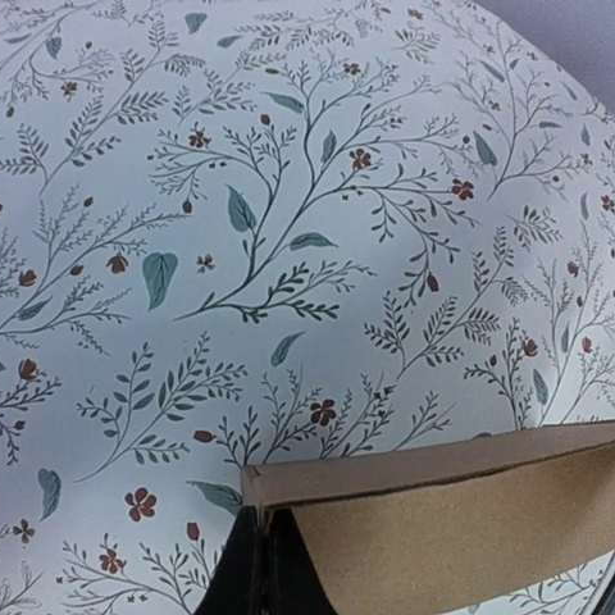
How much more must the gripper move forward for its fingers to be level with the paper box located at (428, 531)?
around 1.2 centimeters

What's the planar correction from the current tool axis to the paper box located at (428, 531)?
4.9 centimeters right / 2.4 centimeters down

